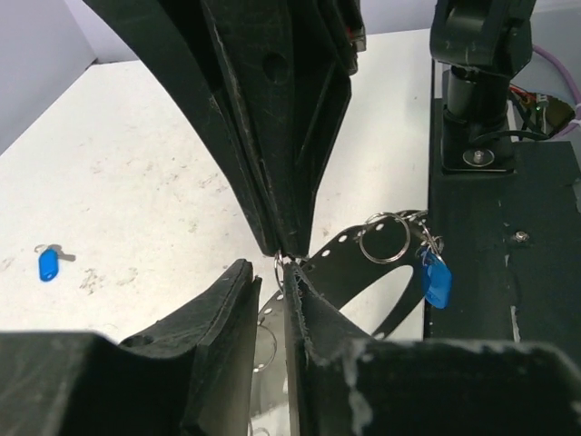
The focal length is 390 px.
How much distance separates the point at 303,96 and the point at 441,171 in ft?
1.04

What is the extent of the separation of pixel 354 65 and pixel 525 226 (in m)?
0.28

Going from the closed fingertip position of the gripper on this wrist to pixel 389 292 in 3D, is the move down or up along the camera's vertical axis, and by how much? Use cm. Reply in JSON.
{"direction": "down", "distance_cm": 4.7}

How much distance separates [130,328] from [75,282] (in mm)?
106

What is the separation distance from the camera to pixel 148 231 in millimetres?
465

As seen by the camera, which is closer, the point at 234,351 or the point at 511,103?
the point at 234,351

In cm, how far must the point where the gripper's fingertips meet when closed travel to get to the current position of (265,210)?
2.3

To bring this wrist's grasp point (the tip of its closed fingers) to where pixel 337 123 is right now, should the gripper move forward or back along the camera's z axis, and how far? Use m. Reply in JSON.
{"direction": "forward", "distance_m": 0.025}

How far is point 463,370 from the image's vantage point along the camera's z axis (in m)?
0.03

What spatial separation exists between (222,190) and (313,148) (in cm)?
33.3

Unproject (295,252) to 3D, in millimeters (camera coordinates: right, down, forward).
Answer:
(2, 14, 161)

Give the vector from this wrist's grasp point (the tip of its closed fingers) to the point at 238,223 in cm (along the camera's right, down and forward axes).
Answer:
(-5.0, -1.2, 29.3)

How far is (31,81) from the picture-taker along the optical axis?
754 millimetres

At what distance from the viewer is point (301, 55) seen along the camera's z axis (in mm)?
147

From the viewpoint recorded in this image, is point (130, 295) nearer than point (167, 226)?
Yes

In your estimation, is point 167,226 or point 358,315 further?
point 167,226

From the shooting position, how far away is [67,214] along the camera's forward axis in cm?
51.8

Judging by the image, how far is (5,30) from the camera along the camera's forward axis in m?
0.70

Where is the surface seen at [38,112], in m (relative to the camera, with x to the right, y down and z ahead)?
(-0.506, -0.212, 0.772)

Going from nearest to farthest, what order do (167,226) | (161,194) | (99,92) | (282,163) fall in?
(282,163), (167,226), (161,194), (99,92)

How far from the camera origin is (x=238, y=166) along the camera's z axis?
143mm

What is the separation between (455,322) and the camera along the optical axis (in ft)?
1.04

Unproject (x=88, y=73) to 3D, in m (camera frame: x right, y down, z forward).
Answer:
(-0.433, -0.311, 0.830)

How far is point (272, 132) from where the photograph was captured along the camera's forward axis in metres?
0.13

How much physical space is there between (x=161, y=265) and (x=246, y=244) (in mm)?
97

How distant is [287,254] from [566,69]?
1.717 ft

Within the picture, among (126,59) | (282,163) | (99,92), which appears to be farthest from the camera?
(126,59)
